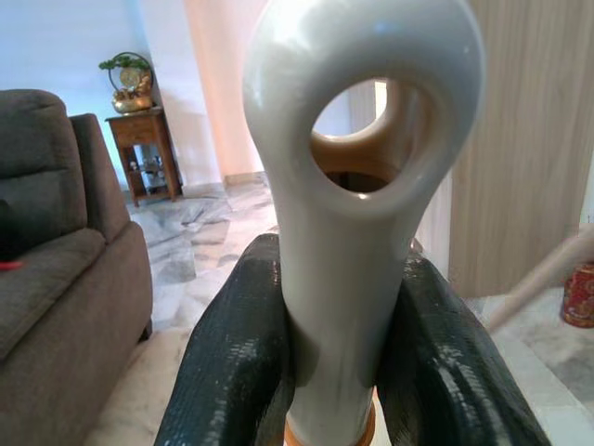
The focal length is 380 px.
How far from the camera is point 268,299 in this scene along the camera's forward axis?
6.7 cm

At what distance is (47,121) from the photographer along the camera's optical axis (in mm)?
918

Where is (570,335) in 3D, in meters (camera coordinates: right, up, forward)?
(0.817, -0.354, 1.121)

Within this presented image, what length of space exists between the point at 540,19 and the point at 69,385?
1470mm

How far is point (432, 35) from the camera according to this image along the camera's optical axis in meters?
0.060

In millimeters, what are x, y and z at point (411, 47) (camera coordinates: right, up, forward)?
(18, 28, 61)

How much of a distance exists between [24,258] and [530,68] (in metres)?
1.384

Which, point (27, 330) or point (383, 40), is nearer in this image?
point (383, 40)

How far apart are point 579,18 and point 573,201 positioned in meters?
0.533

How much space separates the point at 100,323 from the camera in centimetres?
94.3

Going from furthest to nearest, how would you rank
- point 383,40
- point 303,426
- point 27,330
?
point 27,330
point 303,426
point 383,40

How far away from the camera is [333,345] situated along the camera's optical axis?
0.066 meters

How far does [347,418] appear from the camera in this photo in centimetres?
8.4

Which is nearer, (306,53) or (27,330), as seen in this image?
(306,53)

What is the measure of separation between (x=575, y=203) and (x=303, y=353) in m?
1.446

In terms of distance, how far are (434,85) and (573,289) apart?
1.336m

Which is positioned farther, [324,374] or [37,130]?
[37,130]

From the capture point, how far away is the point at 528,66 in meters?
1.040

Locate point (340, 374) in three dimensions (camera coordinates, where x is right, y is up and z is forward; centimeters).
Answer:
(0.8, -3.0, 7.1)

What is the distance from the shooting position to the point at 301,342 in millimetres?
67

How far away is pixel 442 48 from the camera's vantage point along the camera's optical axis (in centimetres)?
6.2

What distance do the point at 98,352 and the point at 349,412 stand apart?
1029mm

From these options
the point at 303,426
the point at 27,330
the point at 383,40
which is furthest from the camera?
the point at 27,330
